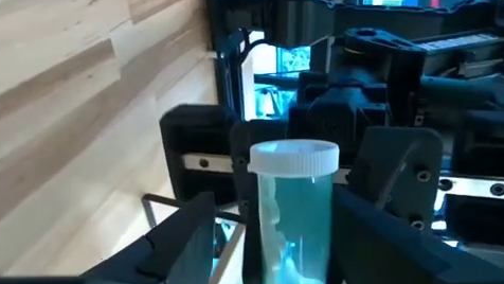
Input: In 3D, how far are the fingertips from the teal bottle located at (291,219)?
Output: approximately 1.2 centimetres
